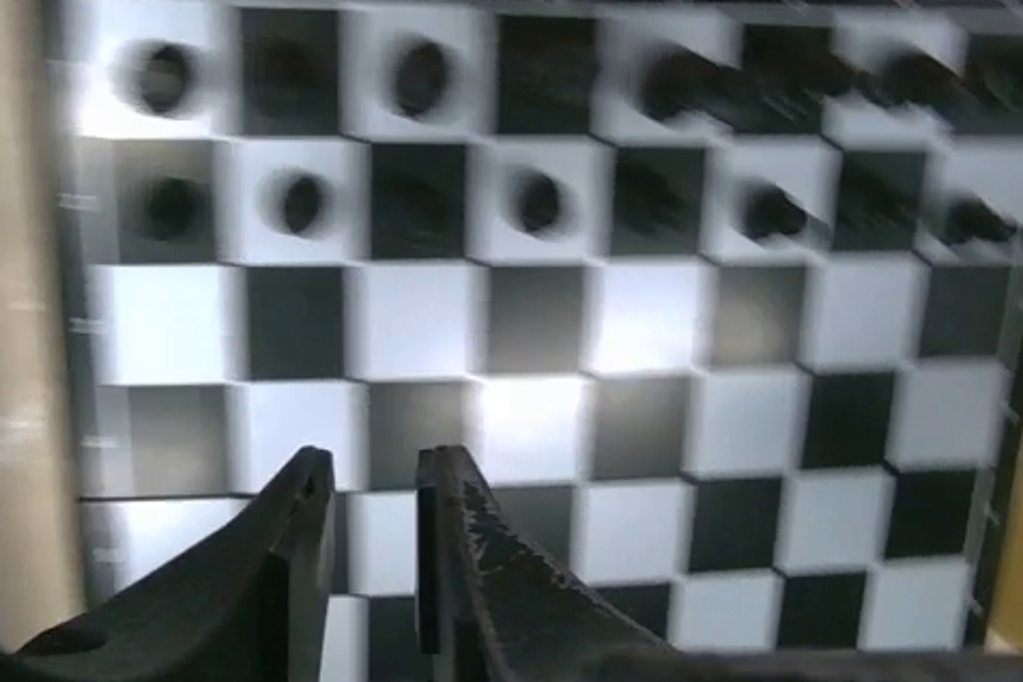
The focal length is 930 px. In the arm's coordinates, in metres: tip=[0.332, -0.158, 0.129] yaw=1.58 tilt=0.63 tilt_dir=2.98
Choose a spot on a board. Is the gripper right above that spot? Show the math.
Board: pixel (770, 418)
Going straight down, the gripper lands at: (359, 331)
Error right in the image ≈ 0.116 m
Error up in the image ≈ -0.028 m
Image right, in the arm's axes = (cos(yaw), sin(yaw)) = (cos(1.58), sin(1.58)) = (-0.009, 1.000)
Image up, in the arm's axes = (-sin(yaw), cos(yaw)) = (-1.000, -0.009)
Move = error right × image right + error up × image up = 0.116 × (-0.009, 1.000) + (-0.028) × (-1.000, -0.009) = (0.027, 0.116) m
New position = tip + move = (0.332, -0.158) + (0.027, 0.116) = (0.359, -0.042) m
Distance to move = √(0.027² + 0.116²) = 0.119 m
Lined up (within 0.02 m)? 0.119 ≥ 0.02, so no
